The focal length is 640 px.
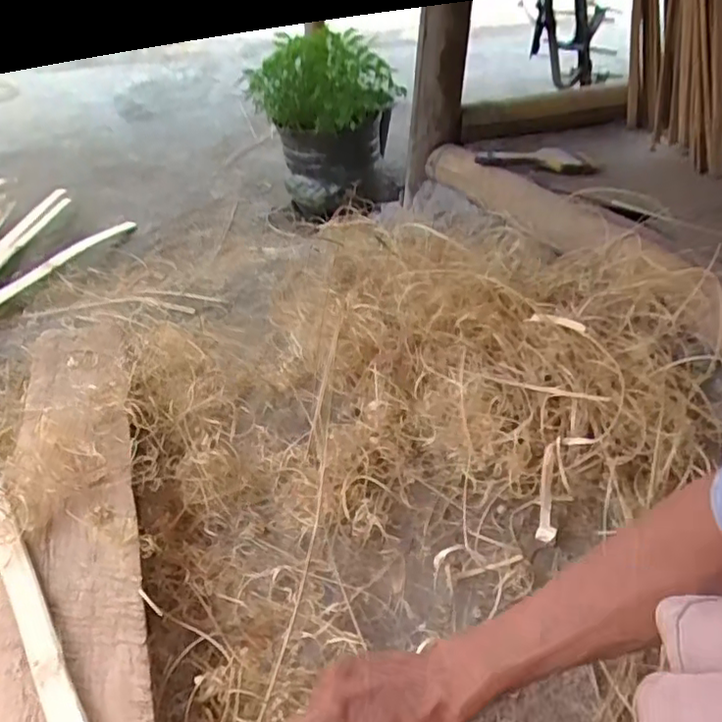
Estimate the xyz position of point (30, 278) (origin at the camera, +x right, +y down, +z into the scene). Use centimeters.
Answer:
(-59.6, -15.0, 115.4)

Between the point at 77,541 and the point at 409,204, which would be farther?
the point at 409,204

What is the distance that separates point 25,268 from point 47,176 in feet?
1.52

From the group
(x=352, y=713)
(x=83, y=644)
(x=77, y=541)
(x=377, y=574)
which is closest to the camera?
(x=352, y=713)

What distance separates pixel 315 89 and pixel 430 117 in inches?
9.92

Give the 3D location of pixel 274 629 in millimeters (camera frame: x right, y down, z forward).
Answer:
(-85, 264, 629)

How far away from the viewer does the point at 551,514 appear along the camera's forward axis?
720mm

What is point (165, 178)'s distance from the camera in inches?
65.60

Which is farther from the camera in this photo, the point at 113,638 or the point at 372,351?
the point at 372,351

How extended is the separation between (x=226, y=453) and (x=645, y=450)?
0.47m

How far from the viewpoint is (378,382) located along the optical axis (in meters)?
0.83

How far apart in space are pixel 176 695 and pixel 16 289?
0.84 m

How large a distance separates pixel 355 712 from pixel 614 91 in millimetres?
1360

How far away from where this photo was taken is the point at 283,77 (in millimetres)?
1296

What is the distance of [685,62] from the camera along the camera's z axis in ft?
4.11

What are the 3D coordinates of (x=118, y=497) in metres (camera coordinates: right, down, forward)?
(-0.249, 0.140, 0.656)

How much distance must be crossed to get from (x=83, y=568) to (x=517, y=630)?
0.39 metres

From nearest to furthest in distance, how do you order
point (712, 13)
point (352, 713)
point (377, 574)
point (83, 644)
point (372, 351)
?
point (352, 713) → point (83, 644) → point (377, 574) → point (372, 351) → point (712, 13)

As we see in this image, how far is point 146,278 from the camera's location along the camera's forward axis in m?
1.23

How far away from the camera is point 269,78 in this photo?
131.5cm

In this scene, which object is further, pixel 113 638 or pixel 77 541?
pixel 77 541

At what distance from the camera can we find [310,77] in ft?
4.11

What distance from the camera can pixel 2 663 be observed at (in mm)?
514
